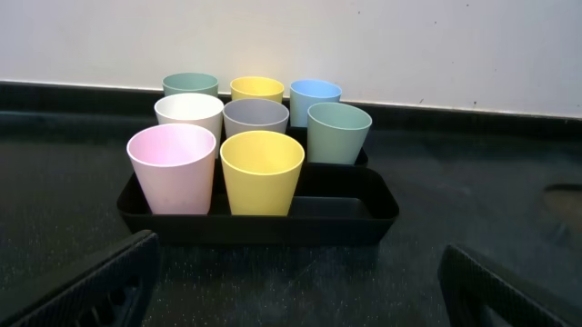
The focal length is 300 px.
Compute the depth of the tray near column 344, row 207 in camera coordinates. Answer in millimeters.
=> ~342 mm.
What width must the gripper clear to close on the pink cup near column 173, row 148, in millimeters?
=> ~64 mm.
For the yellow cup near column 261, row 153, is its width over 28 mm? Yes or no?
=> Yes.
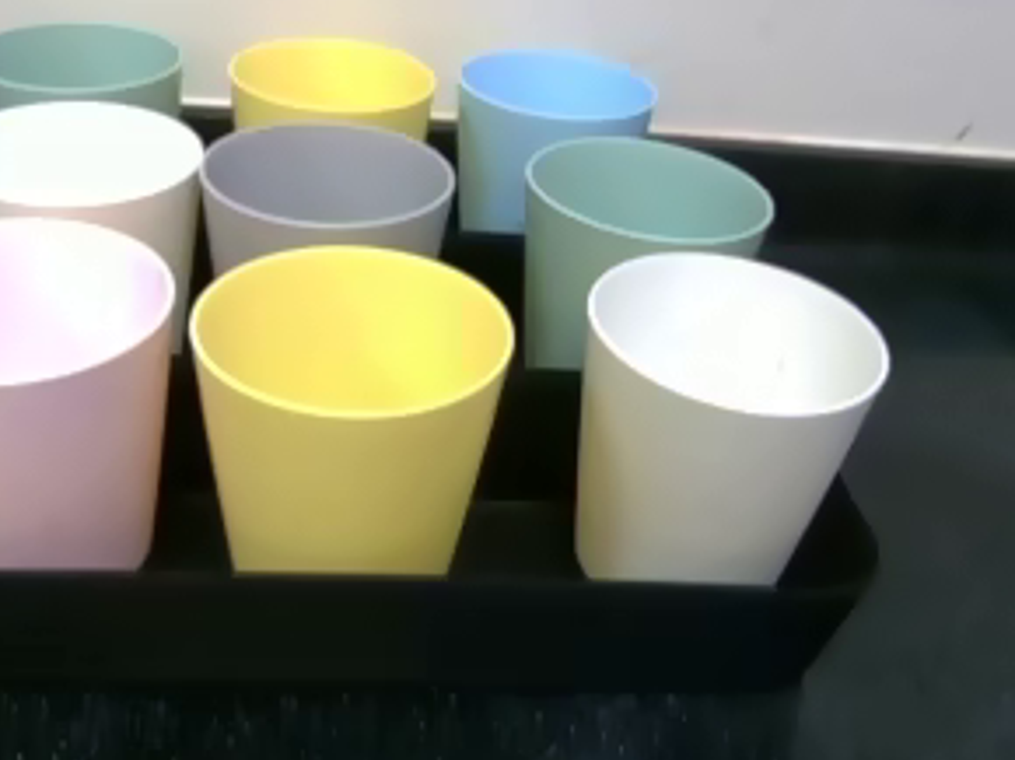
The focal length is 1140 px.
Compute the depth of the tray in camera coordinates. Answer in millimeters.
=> ~273 mm.
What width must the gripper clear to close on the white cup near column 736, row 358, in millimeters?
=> ~62 mm.
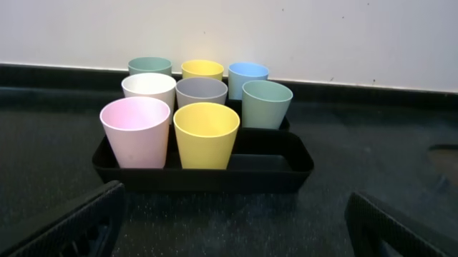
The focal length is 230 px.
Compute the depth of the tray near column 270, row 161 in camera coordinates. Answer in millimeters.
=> ~344 mm.
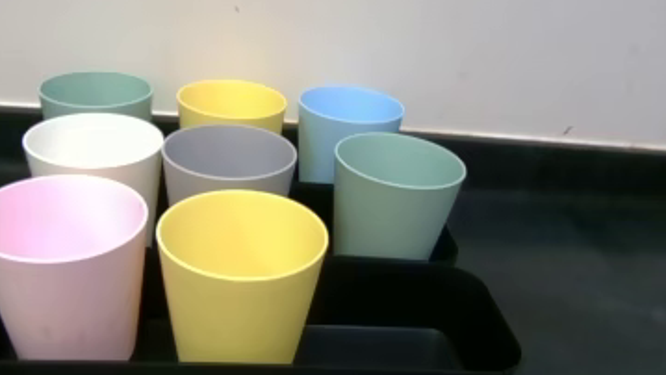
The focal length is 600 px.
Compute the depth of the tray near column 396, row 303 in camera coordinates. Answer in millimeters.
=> ~346 mm.
